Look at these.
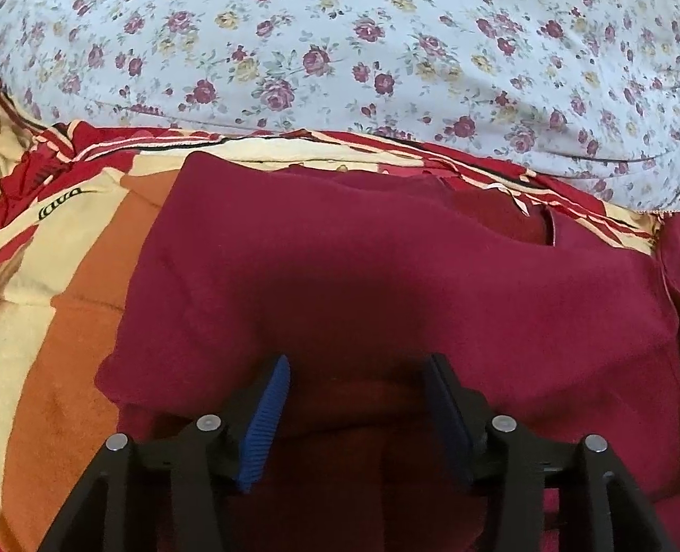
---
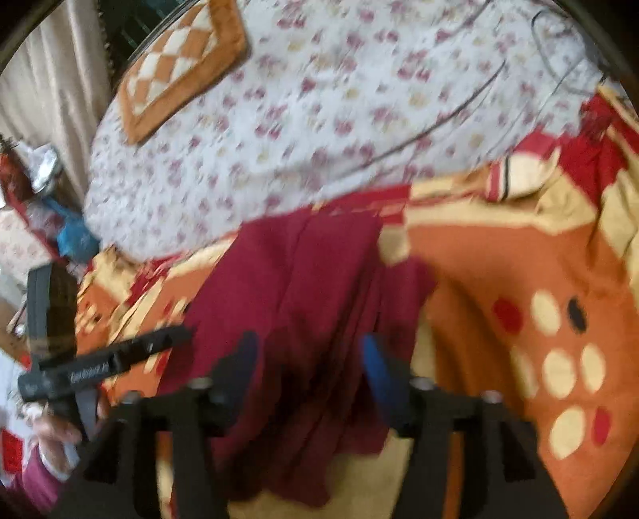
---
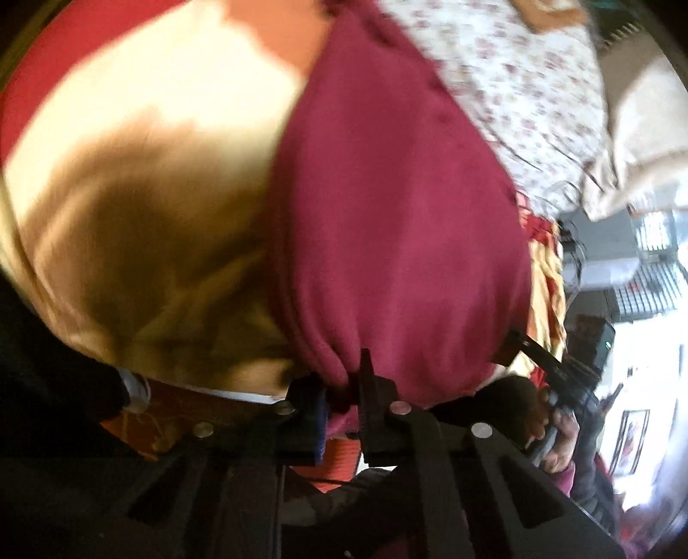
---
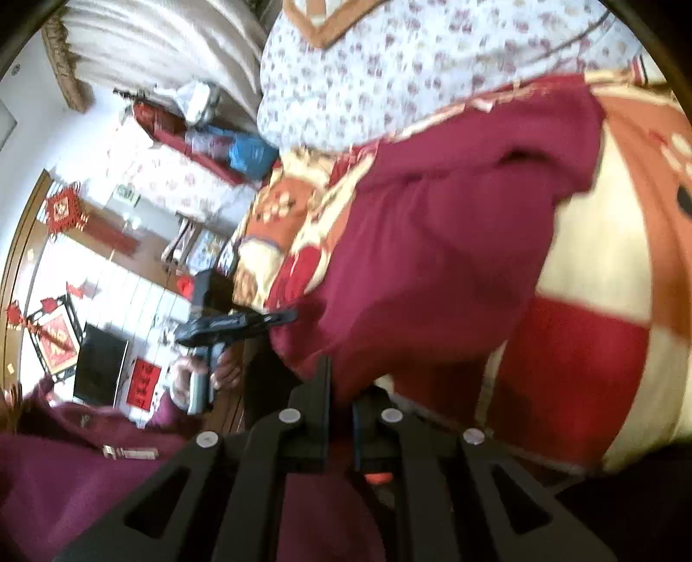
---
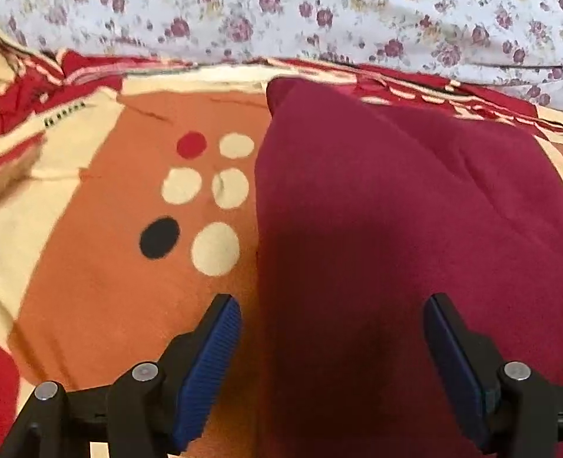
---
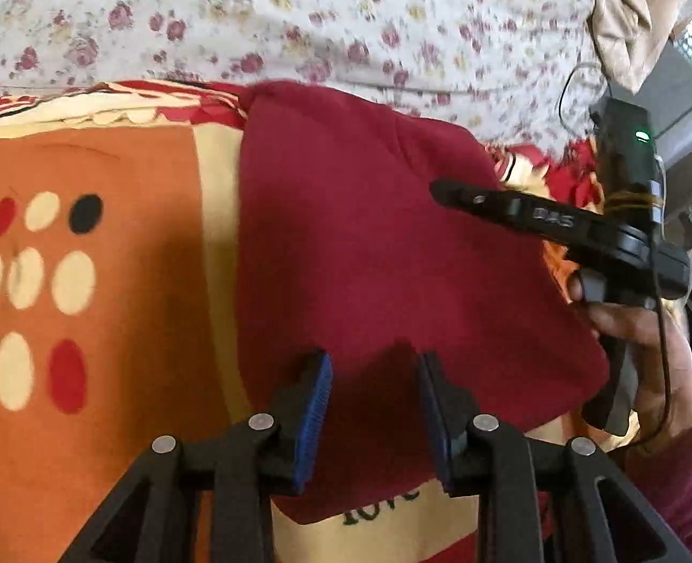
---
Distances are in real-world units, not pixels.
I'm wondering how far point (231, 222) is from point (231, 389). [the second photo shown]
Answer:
About 41.6 centimeters.
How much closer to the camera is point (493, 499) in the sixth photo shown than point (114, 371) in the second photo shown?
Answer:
6.4 centimeters.
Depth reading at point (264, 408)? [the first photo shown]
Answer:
About 8.6 centimeters.
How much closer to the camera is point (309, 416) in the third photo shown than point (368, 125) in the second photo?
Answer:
22.1 centimeters.
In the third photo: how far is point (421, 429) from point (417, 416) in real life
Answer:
About 0.7 centimeters.
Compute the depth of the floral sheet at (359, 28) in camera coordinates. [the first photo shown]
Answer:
About 24.6 centimeters.
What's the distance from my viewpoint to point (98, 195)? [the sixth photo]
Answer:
About 16.8 centimeters.
